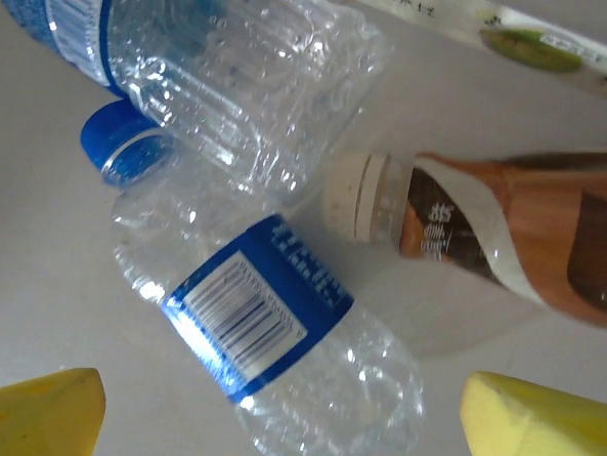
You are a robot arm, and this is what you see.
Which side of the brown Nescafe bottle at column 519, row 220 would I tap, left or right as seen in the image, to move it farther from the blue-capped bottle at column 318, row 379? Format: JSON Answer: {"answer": "left"}
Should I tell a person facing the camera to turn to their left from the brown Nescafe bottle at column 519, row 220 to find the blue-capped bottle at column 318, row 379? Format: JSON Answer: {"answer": "no"}
